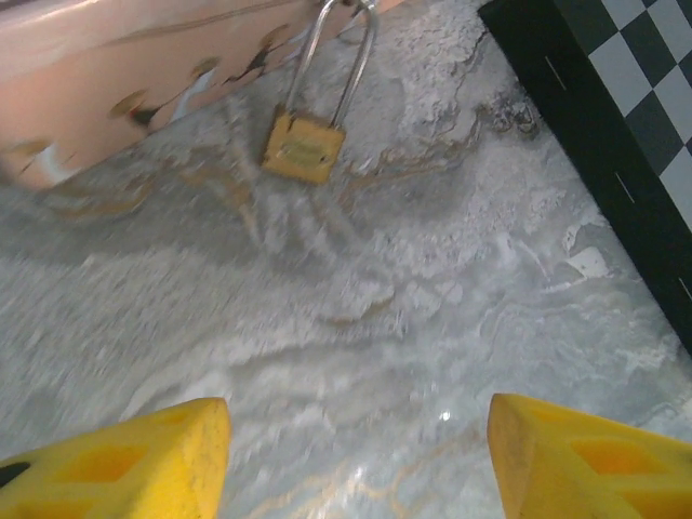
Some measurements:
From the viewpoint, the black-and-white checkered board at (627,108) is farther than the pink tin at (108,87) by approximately 11.9cm.
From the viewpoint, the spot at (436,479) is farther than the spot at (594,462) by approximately 12.4cm.
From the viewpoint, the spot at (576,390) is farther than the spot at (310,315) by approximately 5.9cm.
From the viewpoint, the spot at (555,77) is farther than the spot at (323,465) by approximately 7.2cm.
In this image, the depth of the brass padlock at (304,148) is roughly 17.1cm.
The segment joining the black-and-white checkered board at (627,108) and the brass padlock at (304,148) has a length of 18.9cm.
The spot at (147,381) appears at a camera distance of 15.1cm.
